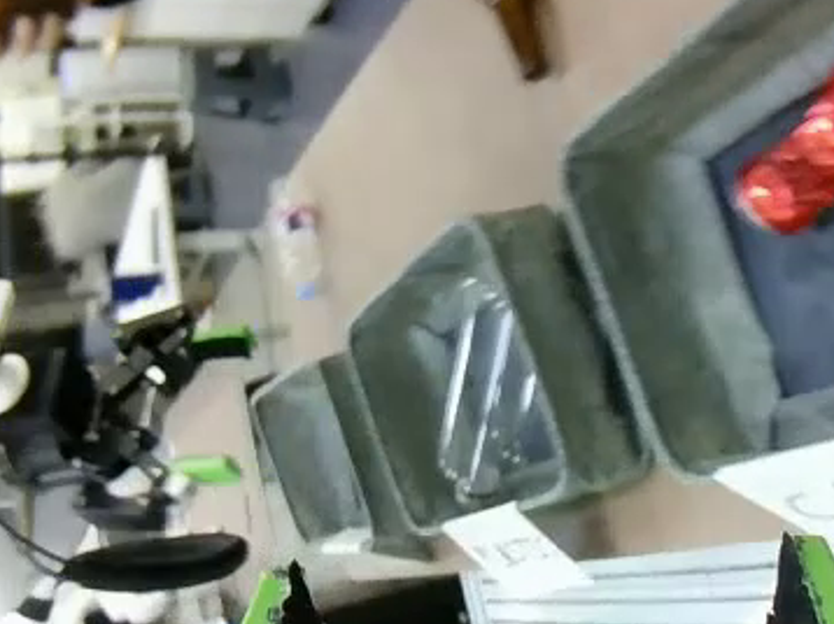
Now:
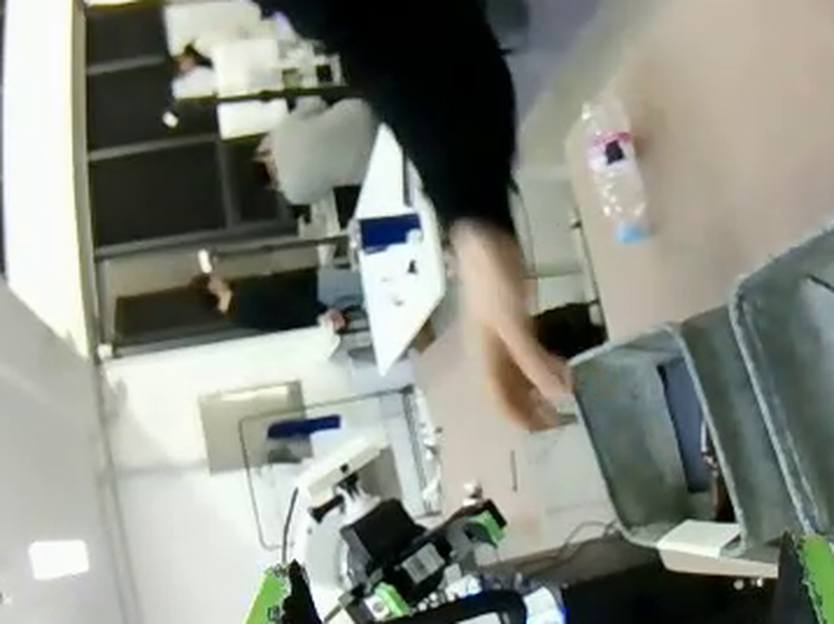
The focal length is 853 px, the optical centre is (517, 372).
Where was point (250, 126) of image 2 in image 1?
[28, 182]
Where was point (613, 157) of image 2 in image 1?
[294, 226]
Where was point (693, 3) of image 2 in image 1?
[355, 99]
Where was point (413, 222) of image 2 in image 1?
[158, 279]
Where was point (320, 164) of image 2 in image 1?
[91, 221]
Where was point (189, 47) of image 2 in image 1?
out of view
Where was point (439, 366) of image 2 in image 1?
[185, 417]
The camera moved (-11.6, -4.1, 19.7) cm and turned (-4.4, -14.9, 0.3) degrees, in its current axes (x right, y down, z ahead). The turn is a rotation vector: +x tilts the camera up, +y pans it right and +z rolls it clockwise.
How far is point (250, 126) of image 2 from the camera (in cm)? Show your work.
Same point in image 1: (28, 182)
Lens distortion: too large to triangulate
Depth by eye ~ 486.8 cm
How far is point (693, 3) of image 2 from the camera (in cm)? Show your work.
Same point in image 1: (355, 99)
Lens distortion: too large to triangulate
Depth by eye ~ 78.4 cm
